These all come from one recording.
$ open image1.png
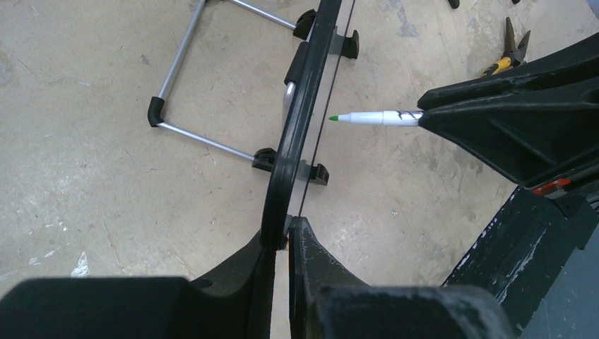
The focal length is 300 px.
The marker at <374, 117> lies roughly 9.5cm from the fingertips.
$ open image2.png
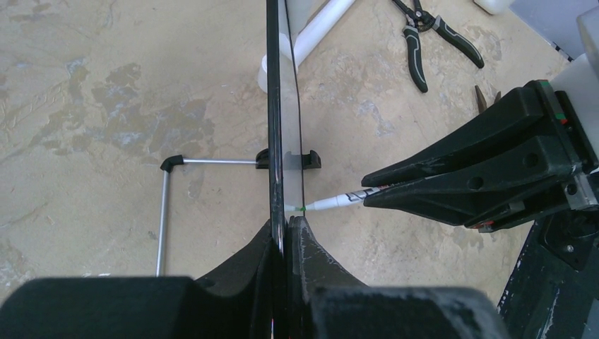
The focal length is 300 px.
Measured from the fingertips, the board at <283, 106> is 5.5cm away.
